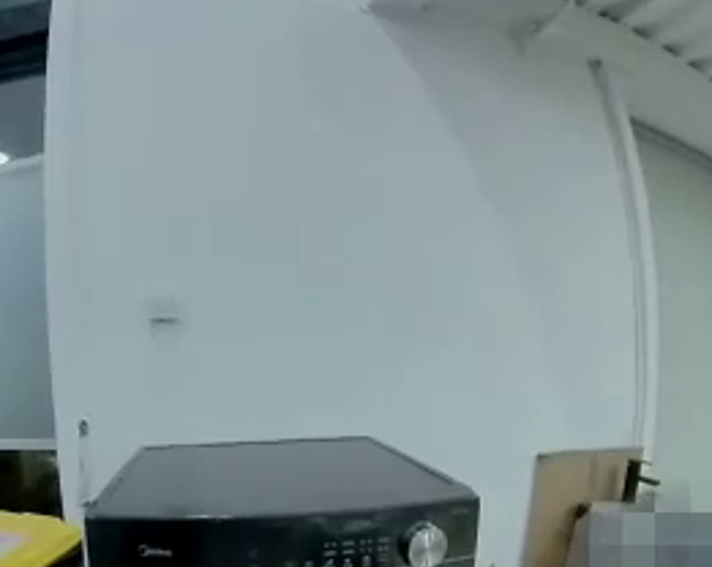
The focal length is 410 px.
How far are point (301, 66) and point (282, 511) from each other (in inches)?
58.55

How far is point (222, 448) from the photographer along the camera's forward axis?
90.2 cm

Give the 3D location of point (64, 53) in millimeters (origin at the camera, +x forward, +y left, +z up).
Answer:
(1232, 911, 905)

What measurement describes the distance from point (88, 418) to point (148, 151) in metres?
0.90

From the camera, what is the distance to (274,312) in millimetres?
1310

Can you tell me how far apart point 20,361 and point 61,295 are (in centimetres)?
48.0

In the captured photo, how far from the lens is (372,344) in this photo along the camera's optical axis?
1.41 meters

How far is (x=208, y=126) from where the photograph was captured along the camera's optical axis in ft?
4.47

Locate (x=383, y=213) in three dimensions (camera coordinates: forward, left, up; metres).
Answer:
(1.507, -0.093, 0.230)

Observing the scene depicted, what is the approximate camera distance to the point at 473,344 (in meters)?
1.55

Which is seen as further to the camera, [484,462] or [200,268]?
[484,462]

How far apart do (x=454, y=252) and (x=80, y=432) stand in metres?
1.33

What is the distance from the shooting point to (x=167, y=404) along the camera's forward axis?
113.5 cm

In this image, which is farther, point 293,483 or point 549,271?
point 549,271

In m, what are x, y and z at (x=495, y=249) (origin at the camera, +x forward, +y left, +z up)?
(1.650, -0.504, 0.133)

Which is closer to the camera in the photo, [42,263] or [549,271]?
[42,263]

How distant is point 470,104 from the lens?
175.1 cm

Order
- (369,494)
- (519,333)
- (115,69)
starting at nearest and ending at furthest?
1. (369,494)
2. (115,69)
3. (519,333)

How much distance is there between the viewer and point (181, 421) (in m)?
1.14

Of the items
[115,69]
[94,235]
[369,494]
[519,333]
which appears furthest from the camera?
[519,333]

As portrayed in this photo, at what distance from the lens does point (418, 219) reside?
155.3 cm

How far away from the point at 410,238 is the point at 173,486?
1160mm

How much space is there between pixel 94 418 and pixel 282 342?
64.9 centimetres
